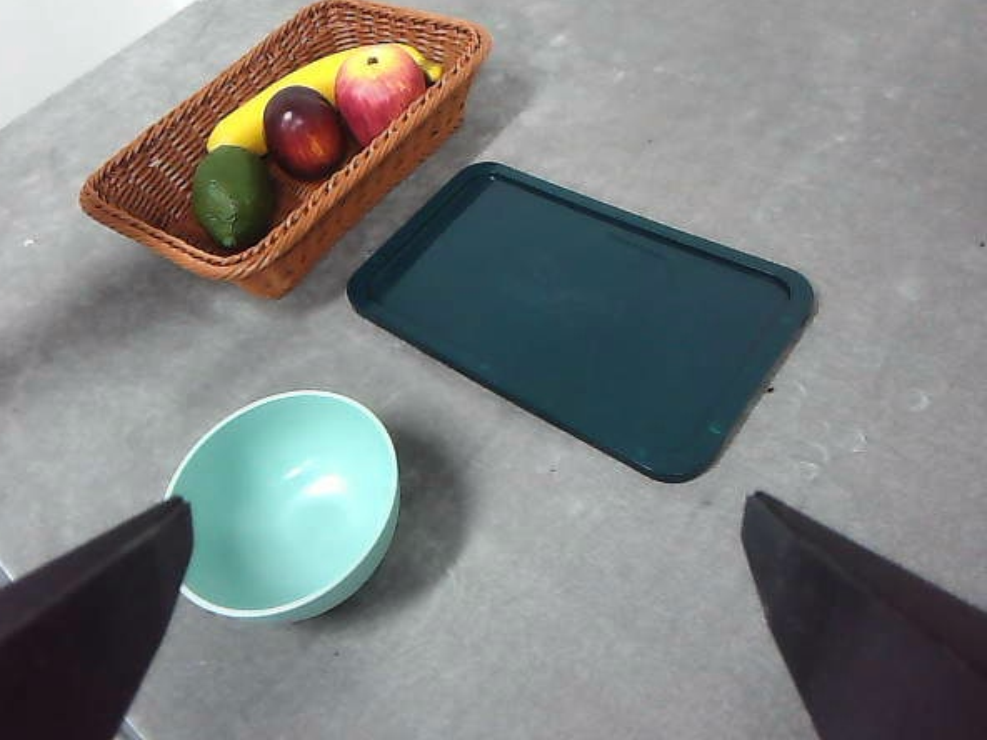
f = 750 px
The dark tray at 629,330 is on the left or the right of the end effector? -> right
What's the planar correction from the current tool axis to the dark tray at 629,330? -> right 9.8 centimetres, down 8.8 centimetres
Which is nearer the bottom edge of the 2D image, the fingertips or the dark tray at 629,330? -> the fingertips
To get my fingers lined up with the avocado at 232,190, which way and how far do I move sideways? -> left 15.8 centimetres
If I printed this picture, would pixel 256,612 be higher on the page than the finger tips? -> no
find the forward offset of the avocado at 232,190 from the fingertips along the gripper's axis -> 40.5 centimetres
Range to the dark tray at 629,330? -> 45.4 centimetres
